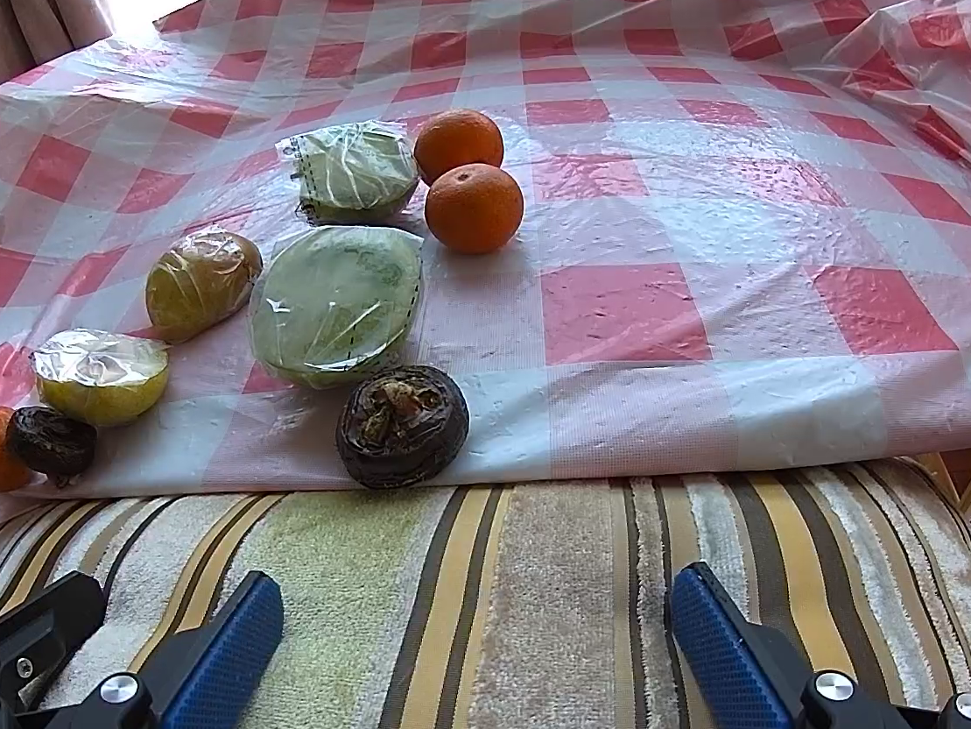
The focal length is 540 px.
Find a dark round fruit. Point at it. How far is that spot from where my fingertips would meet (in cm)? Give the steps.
Where the fingertips would meet: at (483, 583), depth ≈ 12.9 cm
Dark round fruit: at (401, 427), depth ≈ 14.5 cm
Ahead = object depth − fingertip depth = 14.5 − 12.9 = 1.6 cm
Right of the fingertips ≈ -2.2 cm
Down from the fingertips ≈ -3.9 cm
Distance = √(ahead² + right² + down²) = √(1.6² + (-2.2)² + (-3.9)²) = 4.8 cm
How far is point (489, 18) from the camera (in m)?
0.45
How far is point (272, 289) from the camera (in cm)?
16.9
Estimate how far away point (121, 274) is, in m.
0.29
